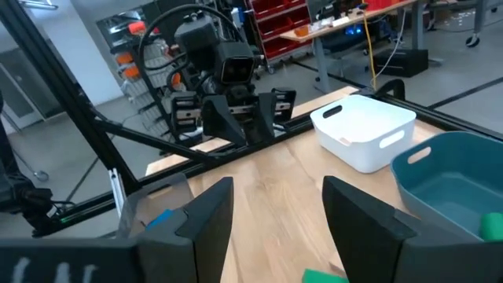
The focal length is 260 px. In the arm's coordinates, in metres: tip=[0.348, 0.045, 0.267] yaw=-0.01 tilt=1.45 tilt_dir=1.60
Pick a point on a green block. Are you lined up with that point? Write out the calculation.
Green block: pixel (491, 221)
Spot straight below the gripper: below the picture
Offset right in the picture ~ 0.213 m
Offset up in the picture ~ 0.145 m
Picture right, in the arm's axes = (cos(yaw), sin(yaw)) = (cos(-0.01), sin(-0.01)) = (1.000, -0.010)
Picture up, in the arm's axes = (-sin(yaw), cos(yaw)) = (0.010, 1.000)
Move = offset right * picture right + offset up * picture up = 0.213 * (1.000, -0.010) + 0.145 * (0.010, 1.000) = (0.214, 0.143) m
Target = tip + move = (0.348, 0.045) + (0.214, 0.143) = (0.562, 0.188) m
Distance to move = sqrt(0.214**2 + 0.143**2) = 0.257 m
Lined up (within 0.02 m)? 0.257 >= 0.02, so no
